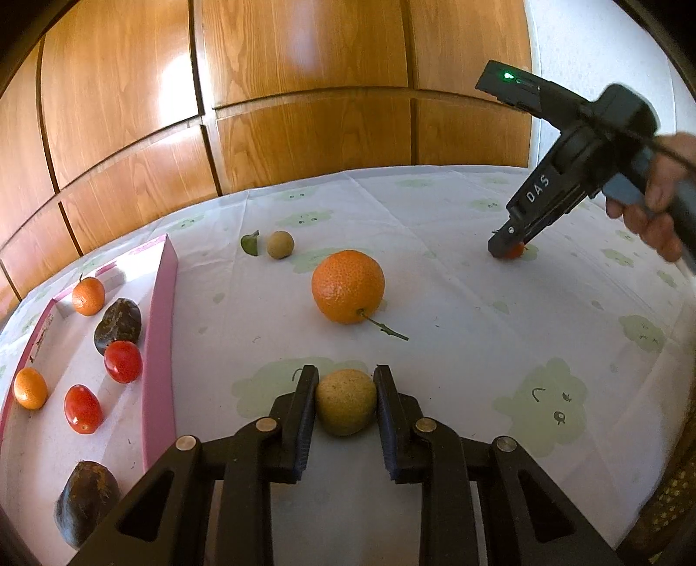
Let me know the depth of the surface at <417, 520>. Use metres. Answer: The surface at <417, 520> sits about 0.073 metres away.
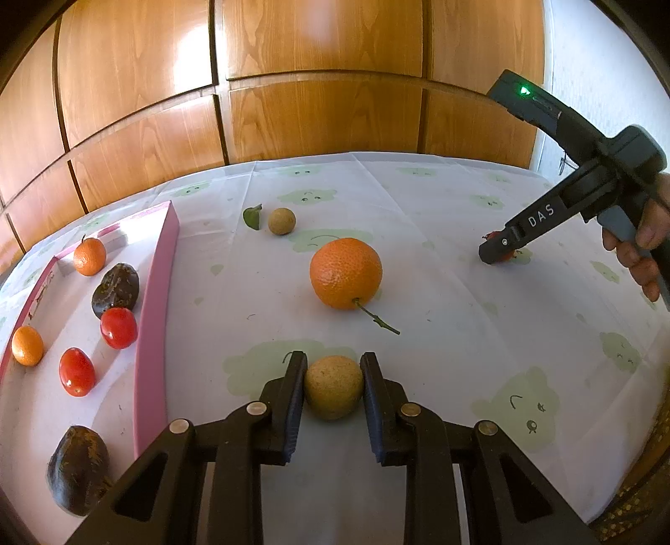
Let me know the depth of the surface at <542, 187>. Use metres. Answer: The surface at <542, 187> sits about 0.409 metres away.
